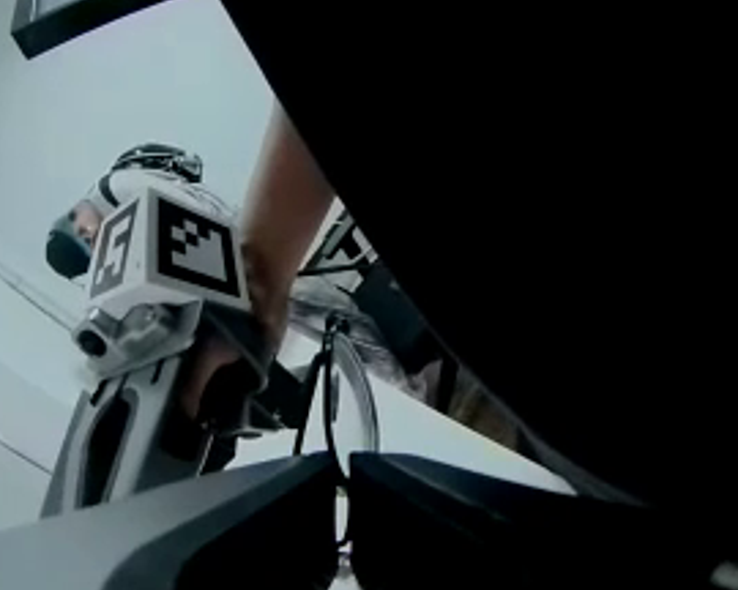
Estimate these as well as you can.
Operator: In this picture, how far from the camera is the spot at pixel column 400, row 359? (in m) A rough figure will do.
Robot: 1.10 m
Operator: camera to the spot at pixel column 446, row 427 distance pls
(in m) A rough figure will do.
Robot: 0.50 m
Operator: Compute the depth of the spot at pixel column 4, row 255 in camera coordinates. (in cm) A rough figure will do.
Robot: 217 cm
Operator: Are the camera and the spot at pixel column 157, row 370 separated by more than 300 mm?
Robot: no
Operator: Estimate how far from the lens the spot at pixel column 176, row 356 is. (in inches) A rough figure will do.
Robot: 7 in
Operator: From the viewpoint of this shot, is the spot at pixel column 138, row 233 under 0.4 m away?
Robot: yes
